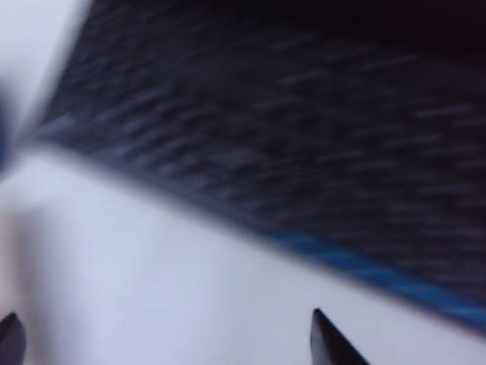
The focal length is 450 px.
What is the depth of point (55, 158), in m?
0.351
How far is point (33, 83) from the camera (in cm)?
39.5
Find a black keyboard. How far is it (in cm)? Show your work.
Position in the image: (375, 152)
Edges: (280, 242), (365, 37)
Apparent size = sqrt((365 - 280)^2 + (242 - 37)^2) = 222 px
Real size ≈ 13.2 cm
Distance from the camera = focal length * real size / apparent size = 450 * 13.2 / 222 = 26.8 cm
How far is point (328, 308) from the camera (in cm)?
26.0
